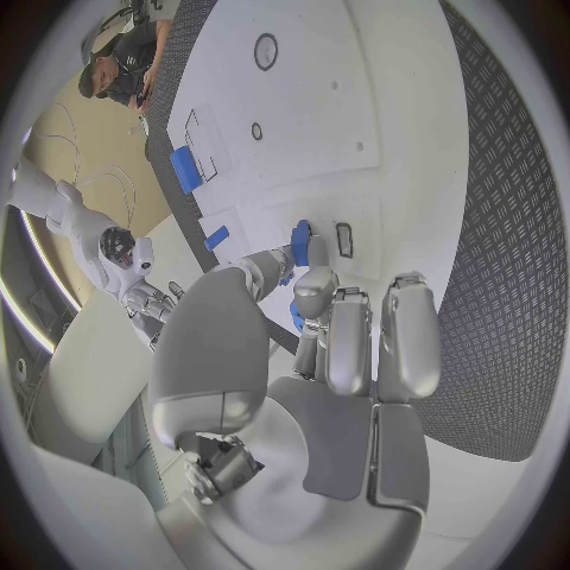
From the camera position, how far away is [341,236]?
4.45 inches

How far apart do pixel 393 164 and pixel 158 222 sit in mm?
1632

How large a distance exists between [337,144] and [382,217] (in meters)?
0.046

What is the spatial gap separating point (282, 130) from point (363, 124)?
57mm

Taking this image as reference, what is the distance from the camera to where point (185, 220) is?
16.32 inches

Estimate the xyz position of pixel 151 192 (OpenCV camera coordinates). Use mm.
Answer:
(-1143, -633, 973)

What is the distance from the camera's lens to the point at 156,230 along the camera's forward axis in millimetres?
1099

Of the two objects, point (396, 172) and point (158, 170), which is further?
point (158, 170)

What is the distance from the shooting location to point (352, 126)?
67mm

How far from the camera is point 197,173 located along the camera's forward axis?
20.6 cm

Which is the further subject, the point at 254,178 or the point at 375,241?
the point at 254,178

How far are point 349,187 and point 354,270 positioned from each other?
52mm

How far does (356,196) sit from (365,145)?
28 mm

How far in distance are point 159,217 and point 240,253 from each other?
4.703 ft

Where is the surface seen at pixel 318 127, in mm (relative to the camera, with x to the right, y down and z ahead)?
(18, -77, 78)

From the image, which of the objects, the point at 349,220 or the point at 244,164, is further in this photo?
the point at 244,164

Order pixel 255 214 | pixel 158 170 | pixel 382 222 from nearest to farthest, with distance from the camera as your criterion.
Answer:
1. pixel 382 222
2. pixel 255 214
3. pixel 158 170

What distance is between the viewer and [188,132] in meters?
0.142

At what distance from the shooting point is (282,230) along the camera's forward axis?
0.156m

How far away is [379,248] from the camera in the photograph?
0.099 m

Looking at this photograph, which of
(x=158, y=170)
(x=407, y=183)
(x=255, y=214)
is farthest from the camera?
(x=158, y=170)

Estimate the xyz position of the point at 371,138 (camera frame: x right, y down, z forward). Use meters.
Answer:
(0.044, -0.063, 0.064)

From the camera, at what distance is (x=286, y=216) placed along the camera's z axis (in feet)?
0.461
